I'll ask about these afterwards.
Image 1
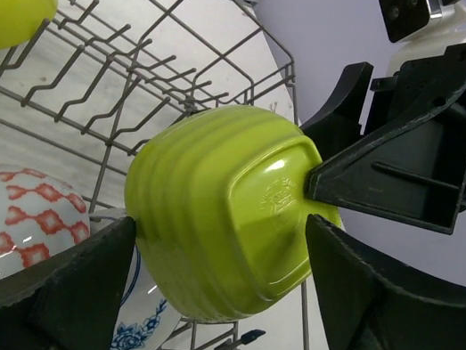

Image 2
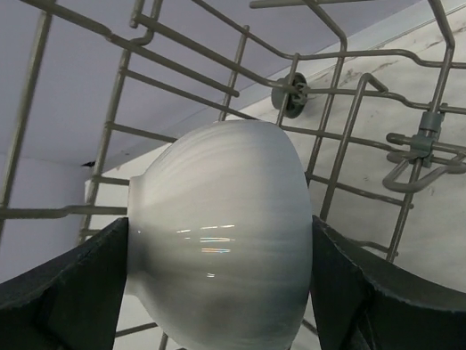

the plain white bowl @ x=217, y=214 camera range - 11.9 cm
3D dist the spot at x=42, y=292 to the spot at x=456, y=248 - 22.0 cm
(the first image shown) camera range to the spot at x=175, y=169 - 13.9 cm
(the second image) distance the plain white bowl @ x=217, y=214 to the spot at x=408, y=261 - 16.6 cm
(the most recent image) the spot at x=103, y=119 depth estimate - 40.2 cm
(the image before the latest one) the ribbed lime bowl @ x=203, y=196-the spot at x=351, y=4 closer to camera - the ribbed lime bowl @ x=203, y=196
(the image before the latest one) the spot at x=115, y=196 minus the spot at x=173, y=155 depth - 20.1 cm
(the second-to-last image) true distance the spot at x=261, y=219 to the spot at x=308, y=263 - 3.5 cm
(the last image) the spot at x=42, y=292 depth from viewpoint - 7.8 cm
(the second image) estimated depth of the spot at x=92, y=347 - 10.3 cm
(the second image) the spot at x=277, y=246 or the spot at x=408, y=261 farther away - the spot at x=408, y=261
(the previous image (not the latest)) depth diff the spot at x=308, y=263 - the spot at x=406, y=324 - 9.0 cm
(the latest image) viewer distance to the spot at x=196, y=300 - 11.9 cm
